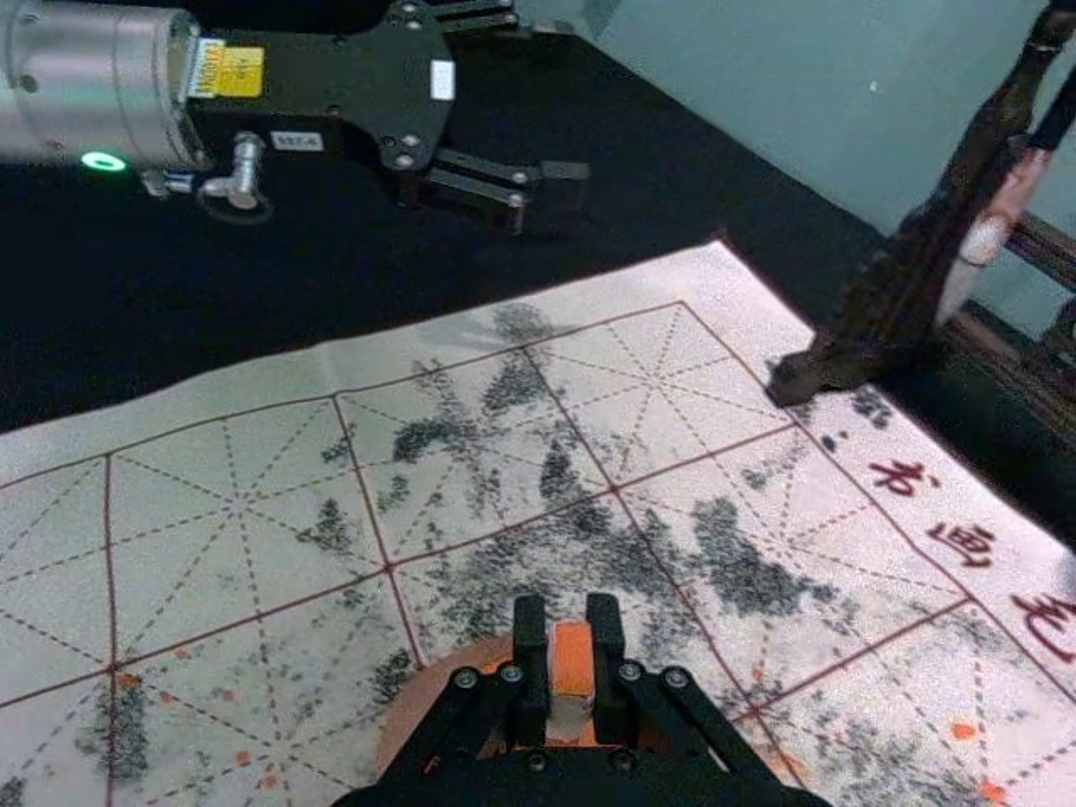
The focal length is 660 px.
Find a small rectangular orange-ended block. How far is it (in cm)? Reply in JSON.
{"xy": [572, 658], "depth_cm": 14.9}
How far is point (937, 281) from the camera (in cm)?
26.4
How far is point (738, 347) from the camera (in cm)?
34.6
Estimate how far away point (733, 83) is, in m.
0.501
